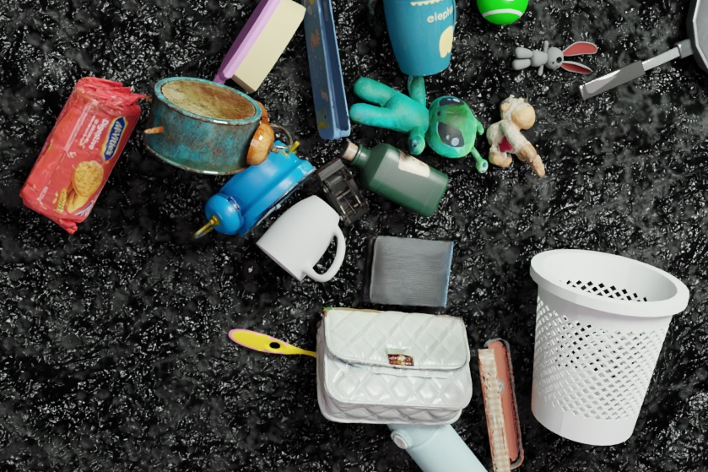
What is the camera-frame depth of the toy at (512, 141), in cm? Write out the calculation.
Edge pixels: (524, 98), (537, 175)
Real size across the line of sight ≈ 10.3 cm
Size in the image = sqrt((537 - 524)^2 + (175 - 98)^2) = 78 px
Focal length ≈ 770 px
Distance = focal length * real size / size in the image = 770 * 10.3 / 78 = 101.7 cm
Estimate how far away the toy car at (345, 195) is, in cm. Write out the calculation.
Edge pixels: (326, 163), (358, 219)
Real size across the line of sight ≈ 8.0 cm
Size in the image = sqrt((358 - 326)^2 + (219 - 163)^2) = 64 px
Distance = focal length * real size / size in the image = 770 * 8.0 / 64 = 96.2 cm
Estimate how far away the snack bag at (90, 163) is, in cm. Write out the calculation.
Edge pixels: (118, 81), (49, 218)
Real size across the line of sight ≈ 17.2 cm
Size in the image = sqrt((118 - 49)^2 + (218 - 81)^2) = 153 px
Distance = focal length * real size / size in the image = 770 * 17.2 / 153 = 86.6 cm
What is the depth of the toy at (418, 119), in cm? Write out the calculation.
Edge pixels: (353, 88), (488, 163)
Real size across the line of sight ≈ 19.4 cm
Size in the image = sqrt((488 - 353)^2 + (163 - 88)^2) = 154 px
Distance = focal length * real size / size in the image = 770 * 19.4 / 154 = 97.0 cm
